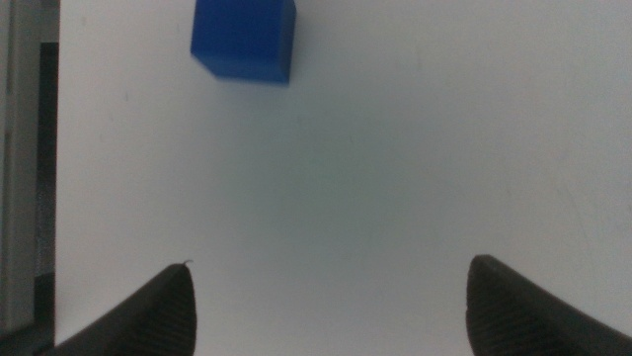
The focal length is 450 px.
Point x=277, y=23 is 5.3 cm above the work surface.
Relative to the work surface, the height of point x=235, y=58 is 5.1 cm.
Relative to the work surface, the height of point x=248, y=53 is 5.3 cm.
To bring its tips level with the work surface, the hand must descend 17.9 cm.
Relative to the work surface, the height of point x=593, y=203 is 0.0 cm.
